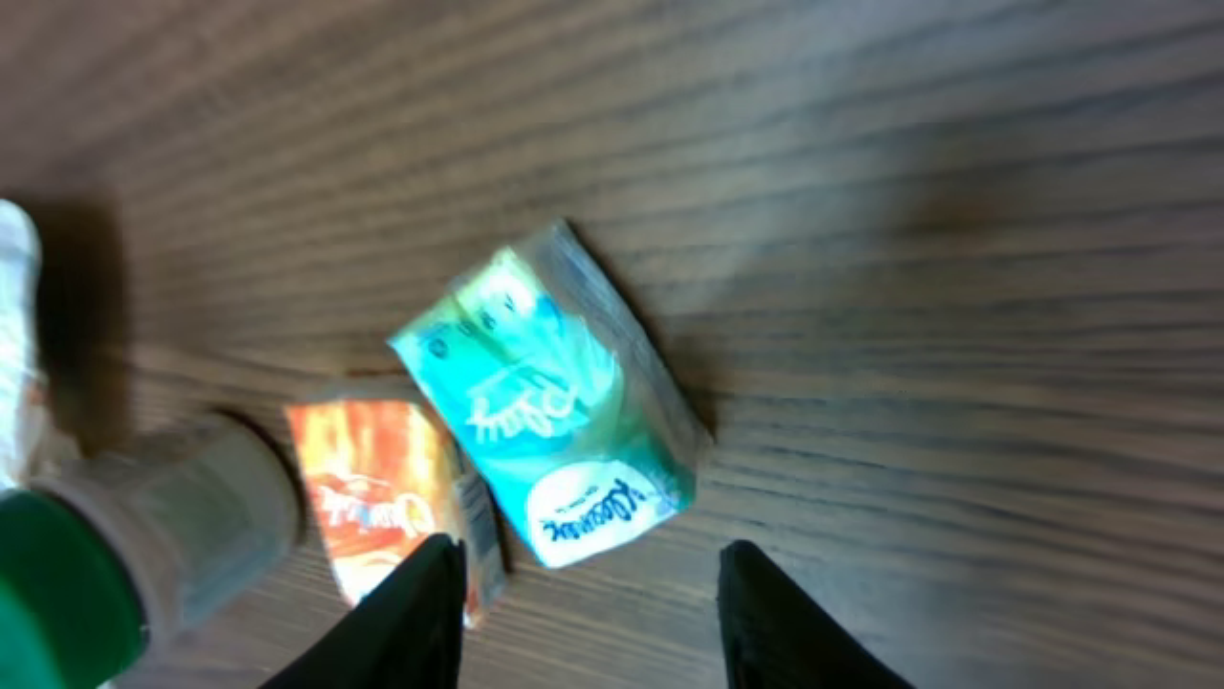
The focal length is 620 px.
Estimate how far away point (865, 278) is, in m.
0.134
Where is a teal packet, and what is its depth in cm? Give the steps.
Position in the image: (528, 356)
Edges: (473, 272), (646, 530)
Span in the image = sqrt((646 - 473)^2 + (530 - 272)^2) = 311 px
Physical span ≈ 6.8 cm
Distance = focal length * physical span / span in the image = 620 * 6.8 / 311 = 13.6 cm
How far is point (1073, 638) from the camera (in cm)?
13.9
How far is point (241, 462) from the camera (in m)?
0.219
